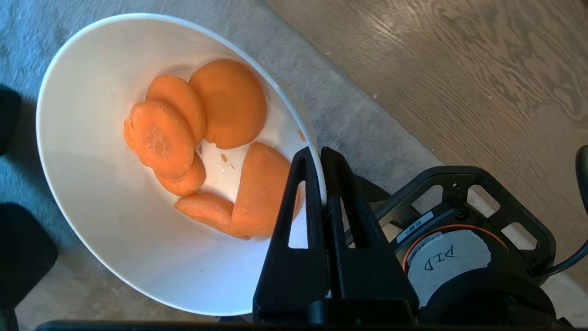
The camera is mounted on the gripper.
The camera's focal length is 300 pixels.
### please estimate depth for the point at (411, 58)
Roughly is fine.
70 centimeters

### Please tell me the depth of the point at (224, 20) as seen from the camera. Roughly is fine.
69 centimeters

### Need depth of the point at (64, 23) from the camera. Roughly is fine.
71 centimeters

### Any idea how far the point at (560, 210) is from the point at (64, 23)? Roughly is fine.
138 centimeters

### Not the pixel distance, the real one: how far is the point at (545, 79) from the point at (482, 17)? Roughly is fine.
22 centimeters

